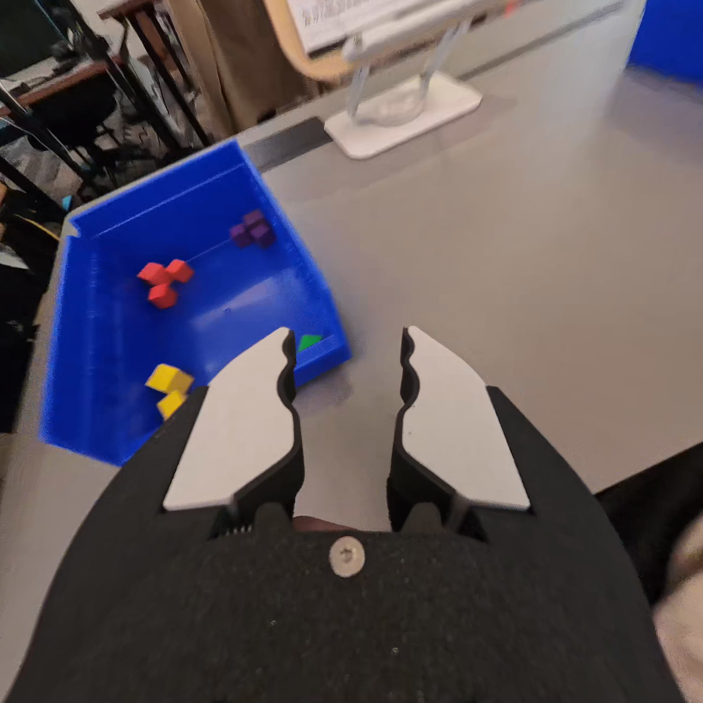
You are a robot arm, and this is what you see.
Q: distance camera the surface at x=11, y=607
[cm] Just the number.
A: 24.6
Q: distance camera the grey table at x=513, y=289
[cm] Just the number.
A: 28.6
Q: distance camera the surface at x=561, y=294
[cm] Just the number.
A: 27.2
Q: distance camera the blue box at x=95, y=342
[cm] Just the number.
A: 26.9
